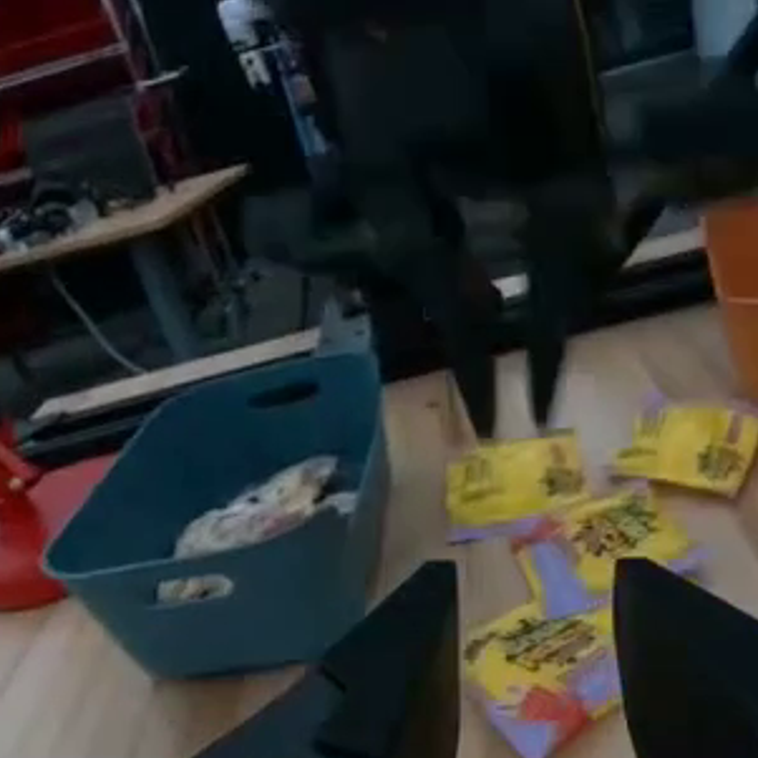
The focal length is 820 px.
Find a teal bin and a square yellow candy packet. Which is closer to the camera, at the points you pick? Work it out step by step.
Teal bin: pixel (275, 414), depth ≈ 52.6 cm
Square yellow candy packet: pixel (572, 545), depth ≈ 40.4 cm
Depths: 40.4 < 52.6
Closer: square yellow candy packet
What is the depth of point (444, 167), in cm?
25.0
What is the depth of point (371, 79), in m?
0.232
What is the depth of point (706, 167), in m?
0.247
